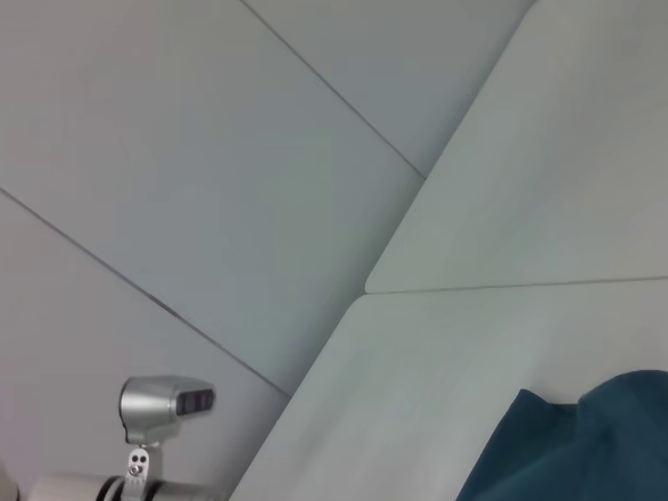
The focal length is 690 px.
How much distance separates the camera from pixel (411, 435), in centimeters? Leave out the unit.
65.2
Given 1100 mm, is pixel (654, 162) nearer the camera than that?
yes
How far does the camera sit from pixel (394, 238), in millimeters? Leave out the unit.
968
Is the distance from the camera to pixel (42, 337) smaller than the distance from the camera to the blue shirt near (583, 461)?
no
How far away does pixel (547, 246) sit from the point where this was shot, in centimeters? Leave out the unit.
67.4
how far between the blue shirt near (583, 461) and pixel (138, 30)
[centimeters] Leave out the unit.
70.3
